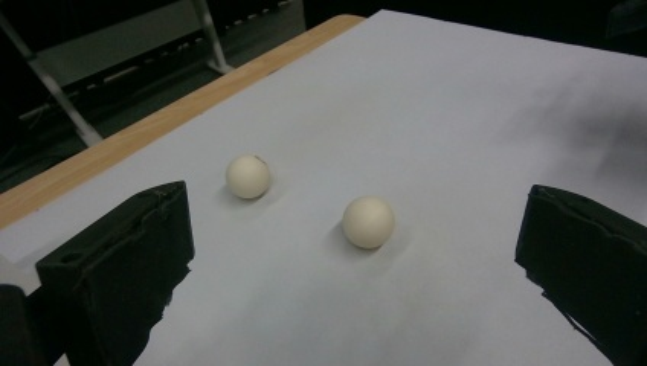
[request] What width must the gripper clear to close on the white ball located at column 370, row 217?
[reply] 3.8 cm
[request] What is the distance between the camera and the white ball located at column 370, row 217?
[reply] 23.6 cm
